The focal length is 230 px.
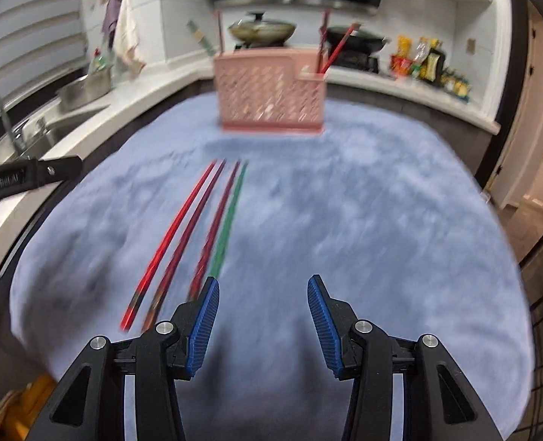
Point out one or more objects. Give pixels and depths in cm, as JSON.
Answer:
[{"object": "pink slotted holder", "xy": [269, 89], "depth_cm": 33.6}]

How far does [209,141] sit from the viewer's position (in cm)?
37.0

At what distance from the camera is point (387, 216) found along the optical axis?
239mm

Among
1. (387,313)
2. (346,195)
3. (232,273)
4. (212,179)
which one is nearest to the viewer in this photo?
(387,313)

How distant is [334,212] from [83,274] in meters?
0.284

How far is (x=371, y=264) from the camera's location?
199 mm

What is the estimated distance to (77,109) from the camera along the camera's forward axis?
1.867 feet

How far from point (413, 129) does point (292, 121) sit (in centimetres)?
30.4

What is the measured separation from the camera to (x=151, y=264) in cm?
20.2

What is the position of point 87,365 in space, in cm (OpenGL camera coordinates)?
(-5.9, -4.7, -4.6)

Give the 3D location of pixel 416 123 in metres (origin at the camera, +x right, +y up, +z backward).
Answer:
(0.383, 0.254, -0.488)

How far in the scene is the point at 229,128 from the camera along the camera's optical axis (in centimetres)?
39.9

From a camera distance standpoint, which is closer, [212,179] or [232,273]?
[232,273]

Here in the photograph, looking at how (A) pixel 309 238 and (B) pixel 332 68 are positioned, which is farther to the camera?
(B) pixel 332 68

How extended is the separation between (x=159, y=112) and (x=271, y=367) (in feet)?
2.300

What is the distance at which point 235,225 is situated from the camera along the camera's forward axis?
0.237 meters

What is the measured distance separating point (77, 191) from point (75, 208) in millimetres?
58

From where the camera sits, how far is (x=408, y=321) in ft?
0.513
